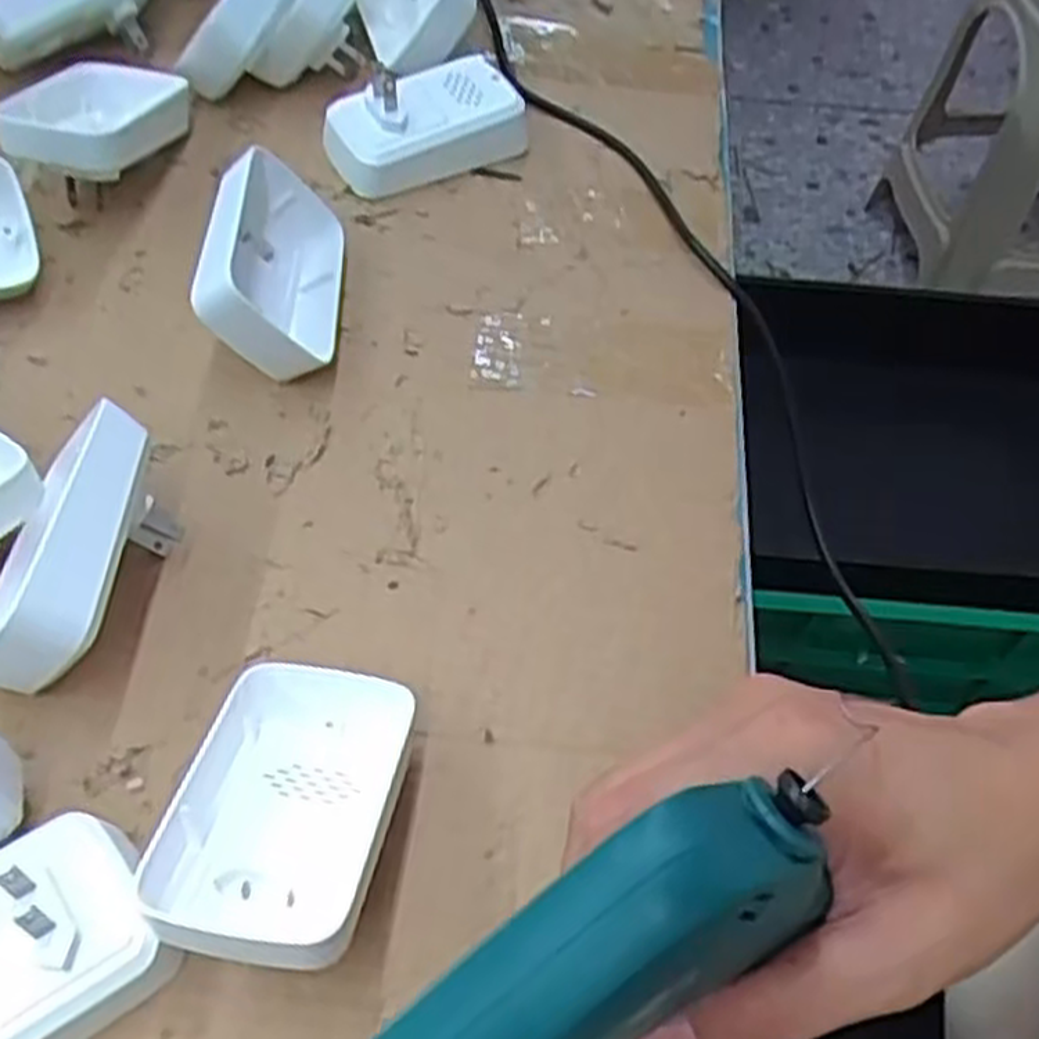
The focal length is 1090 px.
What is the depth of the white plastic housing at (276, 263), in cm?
45.3
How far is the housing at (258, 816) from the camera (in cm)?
32.7
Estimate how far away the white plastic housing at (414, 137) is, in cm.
52.5
